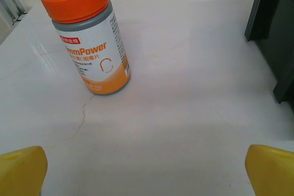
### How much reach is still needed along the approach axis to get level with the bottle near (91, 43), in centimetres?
9.3

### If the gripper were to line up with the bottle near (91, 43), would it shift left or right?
left

